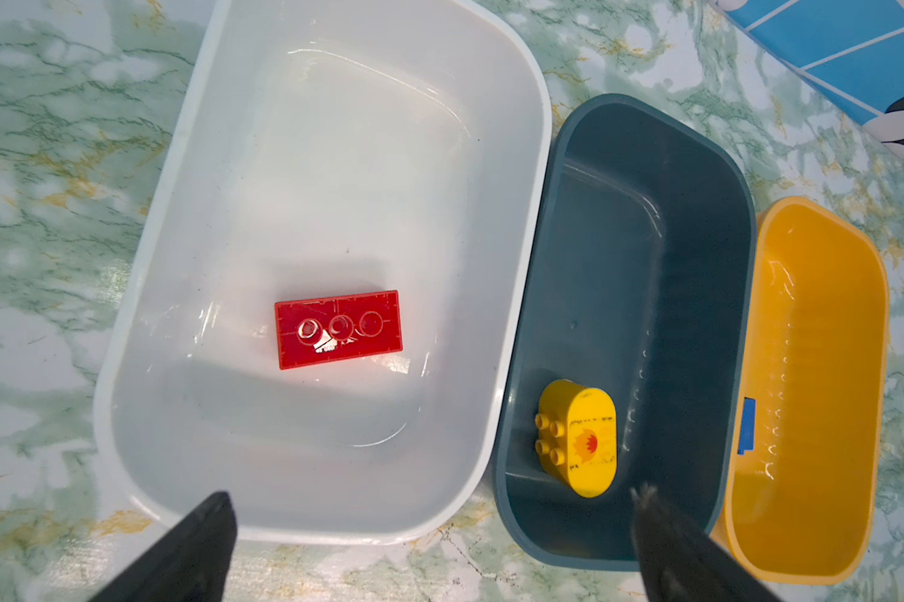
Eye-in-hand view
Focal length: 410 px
If this photo were rotated 180 degrees, would the yellow-orange container near (793, 528) end up right of centre?
no
In a horizontally flipped print of this photo, which half, left or right, should you tell a friend to check for the dark teal container near (644, 245)?
left
